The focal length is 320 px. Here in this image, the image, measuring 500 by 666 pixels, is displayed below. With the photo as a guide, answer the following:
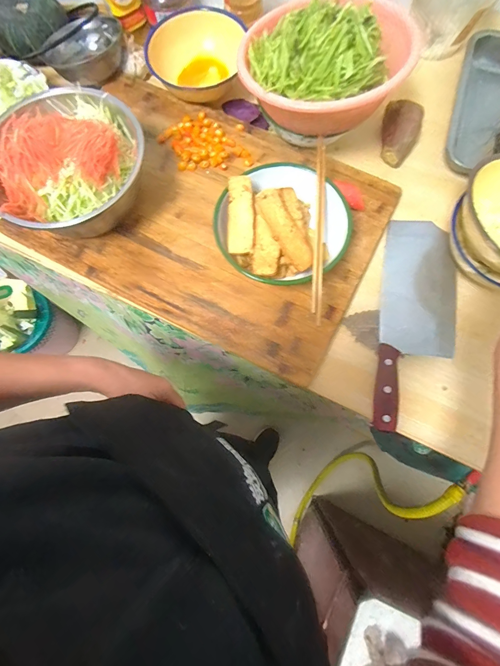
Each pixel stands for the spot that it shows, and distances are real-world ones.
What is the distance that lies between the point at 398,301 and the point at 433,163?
0.898 feet

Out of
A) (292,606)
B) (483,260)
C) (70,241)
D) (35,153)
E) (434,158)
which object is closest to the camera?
(292,606)

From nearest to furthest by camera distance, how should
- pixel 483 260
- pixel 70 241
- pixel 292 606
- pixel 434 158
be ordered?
pixel 292 606
pixel 483 260
pixel 70 241
pixel 434 158

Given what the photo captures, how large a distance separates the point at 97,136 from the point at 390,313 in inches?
18.89

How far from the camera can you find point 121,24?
0.573 m

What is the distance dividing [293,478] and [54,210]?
1.133 meters

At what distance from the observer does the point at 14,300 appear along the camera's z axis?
1107 millimetres

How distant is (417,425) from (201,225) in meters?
0.445

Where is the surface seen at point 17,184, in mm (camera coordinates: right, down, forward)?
(-307, -197, 427)

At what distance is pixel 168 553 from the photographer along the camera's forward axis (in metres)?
0.204

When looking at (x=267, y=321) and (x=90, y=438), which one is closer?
(x=90, y=438)

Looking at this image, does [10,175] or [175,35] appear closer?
[10,175]

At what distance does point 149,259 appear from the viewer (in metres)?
0.506

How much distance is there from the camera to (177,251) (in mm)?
510

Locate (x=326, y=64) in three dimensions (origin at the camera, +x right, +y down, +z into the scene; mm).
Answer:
(99, -346, 416)

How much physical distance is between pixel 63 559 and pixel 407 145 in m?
0.672

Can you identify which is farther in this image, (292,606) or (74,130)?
(74,130)

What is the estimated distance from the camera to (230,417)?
1.164 metres

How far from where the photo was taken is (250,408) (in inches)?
36.20

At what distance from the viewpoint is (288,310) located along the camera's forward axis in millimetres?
477

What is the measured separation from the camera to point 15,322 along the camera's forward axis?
1133 mm

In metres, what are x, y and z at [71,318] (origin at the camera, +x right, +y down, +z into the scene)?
(-0.641, -0.052, 1.157)

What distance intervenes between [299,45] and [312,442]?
1.122m
